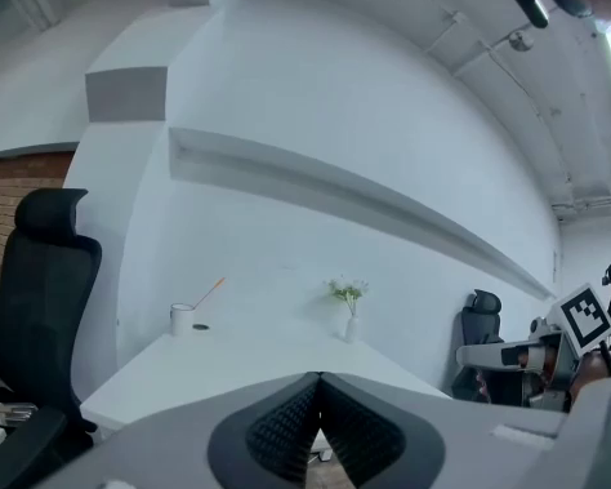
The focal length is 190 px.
**I'd like the distance from the camera to the point at x=231, y=217.**
0.806 metres

**Estimate the camera's range to the point at x=307, y=404.**
0.077 metres

**What is the depth value of the cup at x=182, y=320?**
0.519 metres

